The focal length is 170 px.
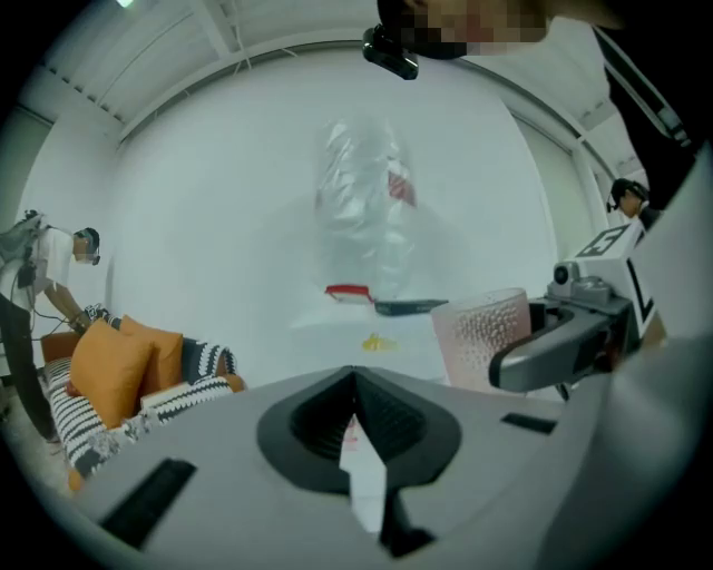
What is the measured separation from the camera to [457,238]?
59.0cm

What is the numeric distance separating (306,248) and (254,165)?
0.513 m

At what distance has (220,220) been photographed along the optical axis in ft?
2.012

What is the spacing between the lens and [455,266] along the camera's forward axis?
0.586 meters

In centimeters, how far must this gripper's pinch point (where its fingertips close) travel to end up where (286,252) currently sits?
58.4

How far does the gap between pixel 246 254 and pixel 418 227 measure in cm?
68.3

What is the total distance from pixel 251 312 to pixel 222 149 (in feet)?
2.983

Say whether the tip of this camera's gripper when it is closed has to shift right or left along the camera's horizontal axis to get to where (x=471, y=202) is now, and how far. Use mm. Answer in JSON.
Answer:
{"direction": "right", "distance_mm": 491}

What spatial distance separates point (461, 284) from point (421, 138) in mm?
687

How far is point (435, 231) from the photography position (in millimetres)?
592

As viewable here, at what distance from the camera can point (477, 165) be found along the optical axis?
0.600 m

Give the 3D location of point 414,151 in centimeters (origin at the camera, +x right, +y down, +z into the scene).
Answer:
(26.0, -58.0, 60.3)

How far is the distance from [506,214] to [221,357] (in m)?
1.413

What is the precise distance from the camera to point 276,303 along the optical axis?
0.599 m

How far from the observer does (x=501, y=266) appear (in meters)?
0.583

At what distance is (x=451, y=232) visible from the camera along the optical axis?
591 millimetres

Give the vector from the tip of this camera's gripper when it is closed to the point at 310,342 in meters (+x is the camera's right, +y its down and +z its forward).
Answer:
(-0.178, 0.167, 0.484)

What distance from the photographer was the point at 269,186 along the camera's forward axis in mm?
609

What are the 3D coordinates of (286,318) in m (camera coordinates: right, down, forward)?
(-0.259, 0.134, 0.597)

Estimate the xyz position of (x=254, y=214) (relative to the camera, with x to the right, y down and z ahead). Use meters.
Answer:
(-0.421, -0.289, 0.608)

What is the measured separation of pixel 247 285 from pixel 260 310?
0.367 feet

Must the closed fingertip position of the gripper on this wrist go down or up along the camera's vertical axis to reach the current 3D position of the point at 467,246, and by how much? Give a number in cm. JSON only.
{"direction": "up", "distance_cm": 20.1}
